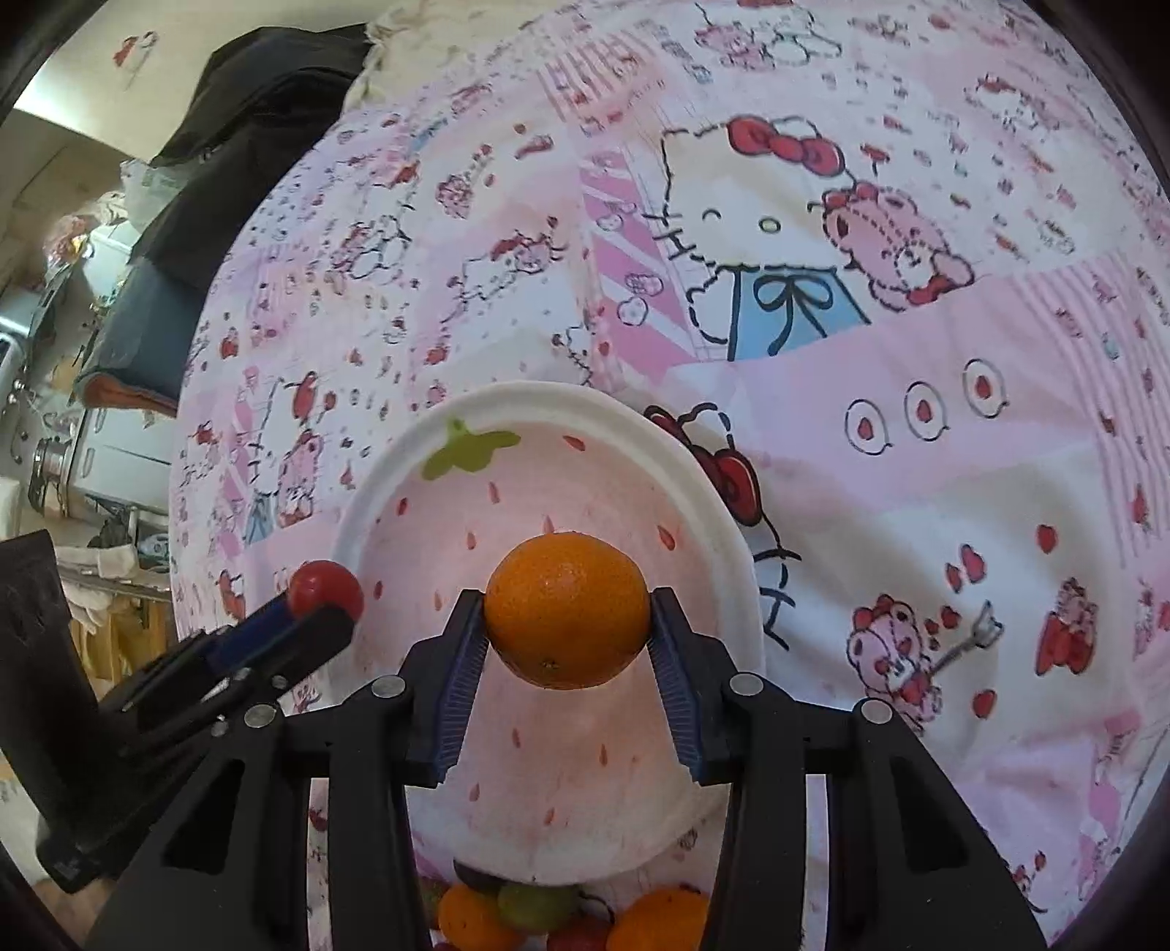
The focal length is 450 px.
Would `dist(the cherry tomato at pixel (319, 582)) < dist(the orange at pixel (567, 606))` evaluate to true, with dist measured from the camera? no
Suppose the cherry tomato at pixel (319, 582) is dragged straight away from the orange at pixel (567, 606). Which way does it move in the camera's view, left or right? left
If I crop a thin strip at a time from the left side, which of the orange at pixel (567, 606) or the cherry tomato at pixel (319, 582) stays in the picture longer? the orange
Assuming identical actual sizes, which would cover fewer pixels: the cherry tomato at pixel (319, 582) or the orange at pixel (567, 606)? the cherry tomato
